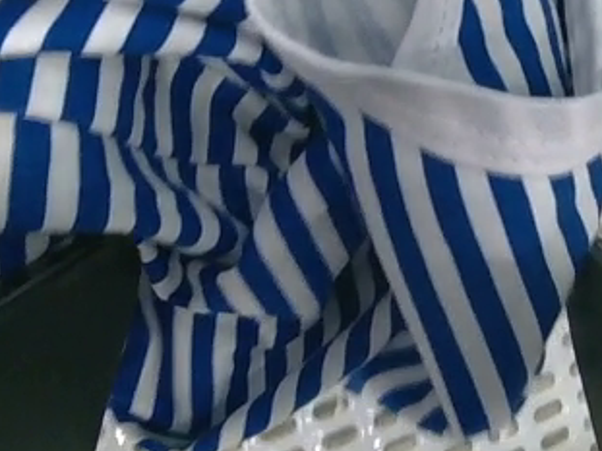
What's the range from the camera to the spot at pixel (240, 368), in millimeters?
That's 149 mm.
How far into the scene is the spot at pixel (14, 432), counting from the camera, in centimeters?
Around 10.8 cm.
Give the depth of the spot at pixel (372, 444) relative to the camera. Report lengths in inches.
Close to 8.7 in.
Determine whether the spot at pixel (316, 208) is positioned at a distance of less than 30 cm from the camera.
yes
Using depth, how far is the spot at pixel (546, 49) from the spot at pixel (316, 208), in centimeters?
Just about 4.5 cm.
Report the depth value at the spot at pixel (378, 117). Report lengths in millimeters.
About 107 mm.
